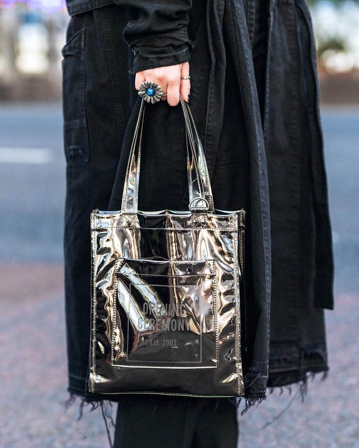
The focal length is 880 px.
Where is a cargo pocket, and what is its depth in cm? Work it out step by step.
Position in the image: (75, 99)
Edges: (75, 33), (75, 162)
Size in the image = 162 - 33 = 129 px
Actual size ≈ 21.1 cm
Depth = focal length · actual size / size in the image = 880 · 21.1 / 129 = 143.9 cm
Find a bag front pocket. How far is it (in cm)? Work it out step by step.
Position in the image: (165, 314)
Edges: (158, 260), (171, 367)
Size in the image = √((171 - 158)² + (367 - 260)²) = 108 px
Actual size ≈ 15.9 cm
Depth = focal length · actual size / size in the image = 880 · 15.9 / 108 = 129.6 cm
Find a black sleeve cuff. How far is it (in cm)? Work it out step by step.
Position in the image: (160, 50)
Edges: (134, 55), (193, 44)
Size in the image = √((193 - 134)² + (55 - 44)²) = 60 px
Actual size ≈ 8.8 cm
Depth = focal length · actual size / size in the image = 880 · 8.8 / 60 = 129.1 cm
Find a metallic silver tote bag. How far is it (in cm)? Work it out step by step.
Position in the image: (167, 290)
Edges: (165, 393), (180, 102)
Size in the image = √((180 - 165)² + (393 - 102)²) = 291 px
Actual size ≈ 43.1 cm
Depth = focal length · actual size / size in the image = 880 · 43.1 / 291 = 130.3 cm
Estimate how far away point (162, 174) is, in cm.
136.8
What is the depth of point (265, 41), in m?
1.478
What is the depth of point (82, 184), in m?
1.445
